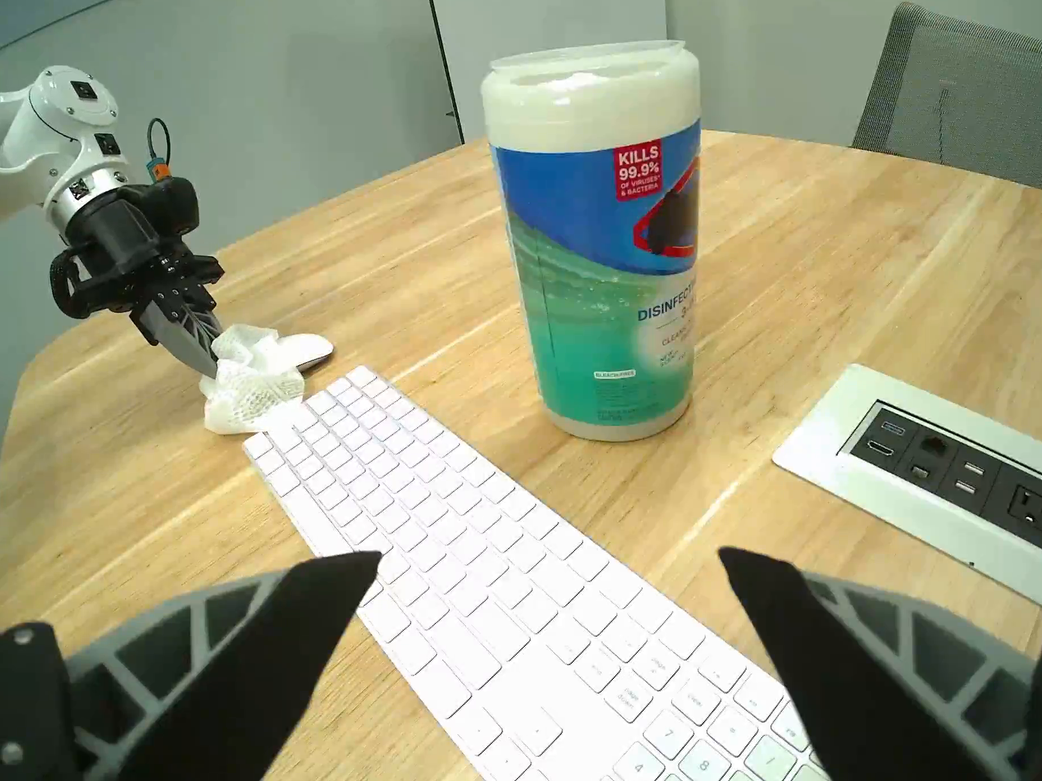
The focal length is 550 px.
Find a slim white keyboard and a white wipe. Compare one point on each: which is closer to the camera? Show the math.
Slim white keyboard: at (639, 746), depth ≈ 21.8 cm
White wipe: at (259, 376), depth ≈ 42.1 cm
Compare the depths: 21.8 < 42.1
Answer: slim white keyboard
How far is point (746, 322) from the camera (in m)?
0.440
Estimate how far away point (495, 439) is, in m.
0.377
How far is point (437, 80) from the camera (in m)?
2.014
